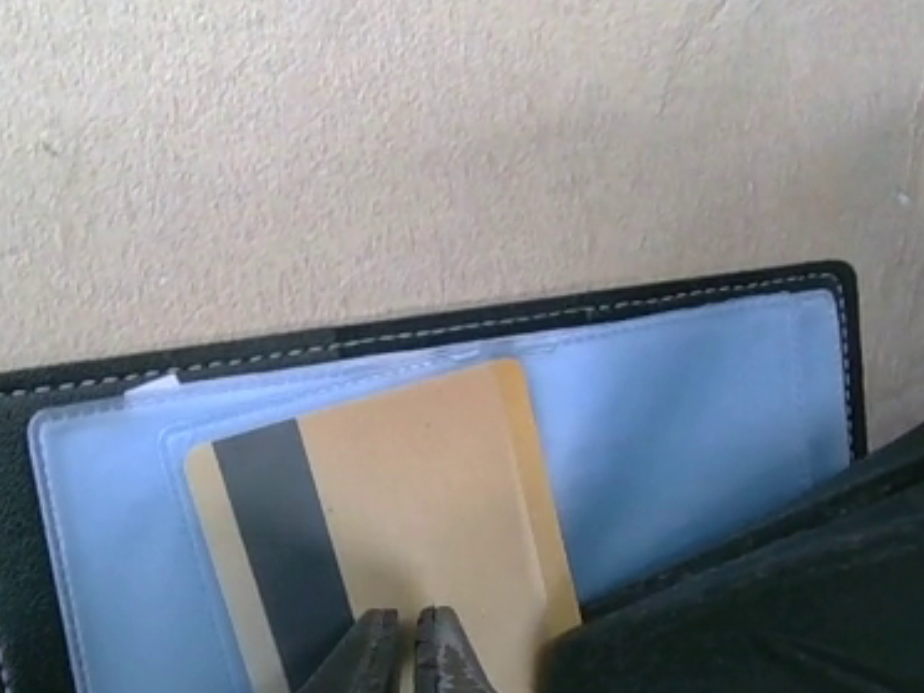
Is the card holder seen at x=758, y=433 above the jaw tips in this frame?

Yes.

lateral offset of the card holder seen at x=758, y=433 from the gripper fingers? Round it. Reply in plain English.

Roughly 0.06 metres to the right for the card holder seen at x=758, y=433.

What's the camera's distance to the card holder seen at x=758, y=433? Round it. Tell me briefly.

0.18 metres or so.

